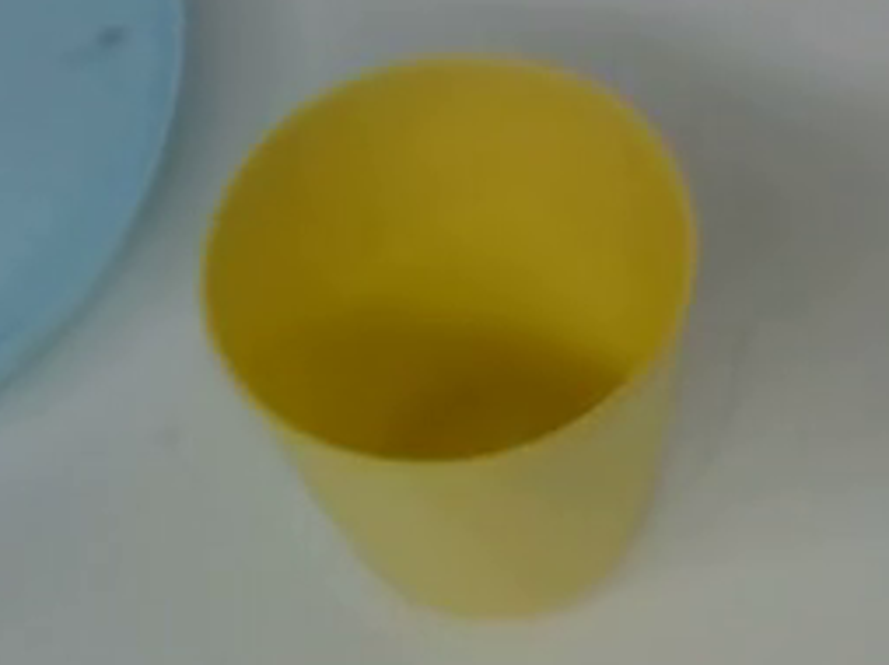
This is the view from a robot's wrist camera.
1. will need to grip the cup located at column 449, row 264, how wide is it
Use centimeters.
I'd estimate 7.5cm.
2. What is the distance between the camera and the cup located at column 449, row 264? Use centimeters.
38.0cm.
